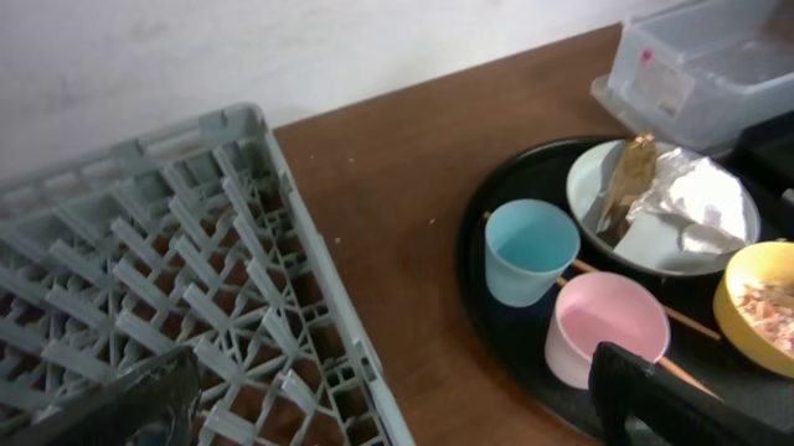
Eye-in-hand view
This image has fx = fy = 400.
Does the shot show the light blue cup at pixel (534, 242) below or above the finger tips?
above
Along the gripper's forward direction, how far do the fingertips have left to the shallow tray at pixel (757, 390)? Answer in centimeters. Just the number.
16.9
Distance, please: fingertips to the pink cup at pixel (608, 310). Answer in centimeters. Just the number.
28.8
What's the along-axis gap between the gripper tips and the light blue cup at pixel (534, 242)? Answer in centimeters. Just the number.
26.3
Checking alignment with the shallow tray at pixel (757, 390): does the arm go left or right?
right
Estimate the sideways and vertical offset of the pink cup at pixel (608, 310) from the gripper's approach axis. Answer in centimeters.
right 17.1; down 13.3
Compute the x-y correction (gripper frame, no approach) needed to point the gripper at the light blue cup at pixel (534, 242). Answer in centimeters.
right 12.8; down 11.0
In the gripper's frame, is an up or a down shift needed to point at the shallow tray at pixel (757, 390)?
down
